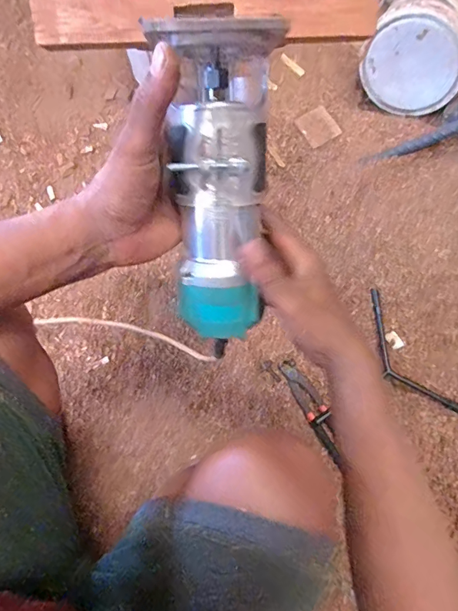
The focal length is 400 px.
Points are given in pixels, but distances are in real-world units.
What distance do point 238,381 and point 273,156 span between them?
0.432m

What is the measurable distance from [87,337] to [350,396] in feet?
1.666

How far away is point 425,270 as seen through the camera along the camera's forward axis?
26.46 inches

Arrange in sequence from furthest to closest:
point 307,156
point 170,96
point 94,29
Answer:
point 307,156, point 94,29, point 170,96

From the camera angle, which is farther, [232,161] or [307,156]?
[307,156]

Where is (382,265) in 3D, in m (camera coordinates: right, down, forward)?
(0.265, -0.069, 0.693)

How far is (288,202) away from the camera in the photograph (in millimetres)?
755

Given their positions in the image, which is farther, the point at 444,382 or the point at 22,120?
the point at 22,120

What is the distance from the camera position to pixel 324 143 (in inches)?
30.61

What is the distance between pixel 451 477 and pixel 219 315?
1.591ft

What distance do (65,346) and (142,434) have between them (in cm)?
20.4

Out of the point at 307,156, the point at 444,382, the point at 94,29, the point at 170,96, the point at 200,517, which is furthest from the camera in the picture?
the point at 307,156

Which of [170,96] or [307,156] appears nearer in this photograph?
[170,96]

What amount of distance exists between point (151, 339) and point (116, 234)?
44.0 cm

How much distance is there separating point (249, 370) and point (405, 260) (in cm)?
32.5

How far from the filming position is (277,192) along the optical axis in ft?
2.505

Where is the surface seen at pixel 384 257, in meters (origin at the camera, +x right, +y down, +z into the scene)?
(0.268, -0.083, 0.693)

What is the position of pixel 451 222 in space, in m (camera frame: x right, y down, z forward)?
(0.365, -0.136, 0.660)

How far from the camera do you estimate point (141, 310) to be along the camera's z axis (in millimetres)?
714

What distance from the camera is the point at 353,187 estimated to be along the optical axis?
71.9cm

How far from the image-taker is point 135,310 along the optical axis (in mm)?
713

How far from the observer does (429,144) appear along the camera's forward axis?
0.669 m

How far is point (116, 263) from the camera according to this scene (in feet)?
0.965
